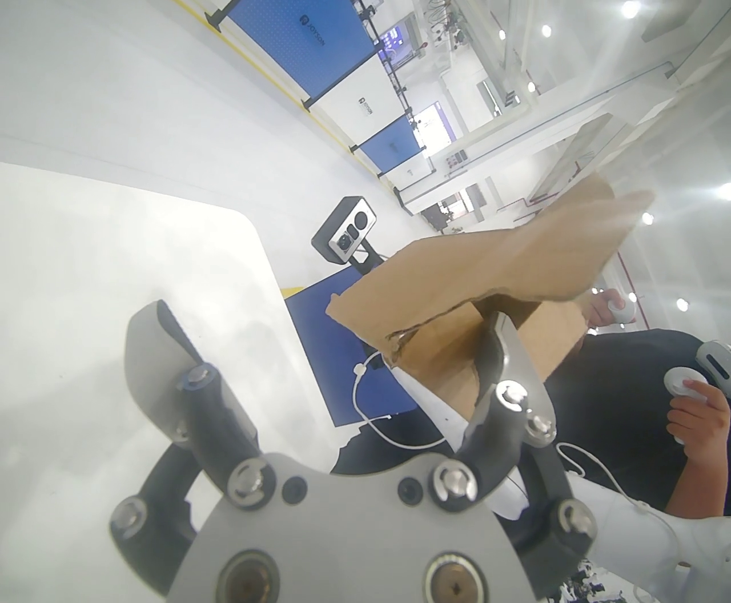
Q1. Is it the spot at pixel (622, 134) or the spot at pixel (294, 175) that's farther from the camera?
A1. spot at pixel (622, 134)

Q2. What's the distance to the spot at pixel (559, 80) from the camera position, in meters? Leave out the unit.
A2. 4.37

Q3. Estimate how far from the lens the spot at pixel (329, 202) is. In meters, please. Leave out the unit.
A3. 2.98

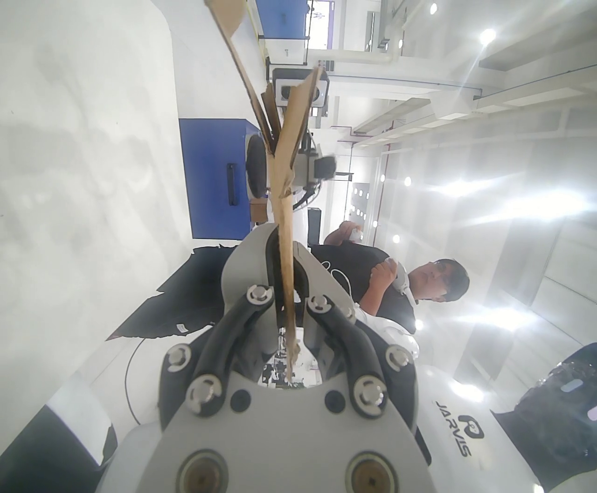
Q4. Is it the spot at pixel (217, 109) or the spot at pixel (380, 70) that's farther from the camera?
A4. spot at pixel (380, 70)

Q5. What's the distance to the spot at pixel (123, 142) from the camera position, in meters? Leave out the unit.
A5. 0.38

Q6. Estimate how far from the lens the spot at pixel (342, 76) is. In meters, please. Leave out the unit.
A6. 4.89

